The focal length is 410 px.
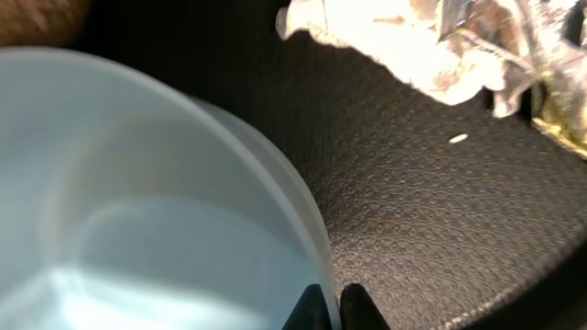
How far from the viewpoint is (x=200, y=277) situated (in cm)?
13.7

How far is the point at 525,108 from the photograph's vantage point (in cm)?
15.1

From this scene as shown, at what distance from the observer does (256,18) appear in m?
0.15

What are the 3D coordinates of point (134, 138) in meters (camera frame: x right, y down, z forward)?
(-0.048, -0.008, 0.131)

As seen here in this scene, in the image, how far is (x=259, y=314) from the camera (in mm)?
133

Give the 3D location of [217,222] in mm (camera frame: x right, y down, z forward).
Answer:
(-23, 18, 134)

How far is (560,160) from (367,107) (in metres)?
0.08

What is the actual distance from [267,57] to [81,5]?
0.06m

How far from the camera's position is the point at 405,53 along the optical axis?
13.1cm

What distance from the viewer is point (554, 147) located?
6.04 inches

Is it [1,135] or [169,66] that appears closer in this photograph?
[1,135]

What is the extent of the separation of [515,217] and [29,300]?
0.17 metres

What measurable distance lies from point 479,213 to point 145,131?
0.12m

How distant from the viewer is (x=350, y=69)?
5.85 inches

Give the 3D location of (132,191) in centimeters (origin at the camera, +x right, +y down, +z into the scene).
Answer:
(-5.1, 0.8, 13.7)

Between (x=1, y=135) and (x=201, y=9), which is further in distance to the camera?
(x=201, y=9)

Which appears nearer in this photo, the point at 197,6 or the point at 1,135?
the point at 1,135

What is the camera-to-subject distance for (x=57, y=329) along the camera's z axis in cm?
13.8

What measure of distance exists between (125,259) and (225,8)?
9.1 centimetres

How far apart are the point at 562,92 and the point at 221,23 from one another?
0.12 m

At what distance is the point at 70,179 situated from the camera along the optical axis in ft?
0.44
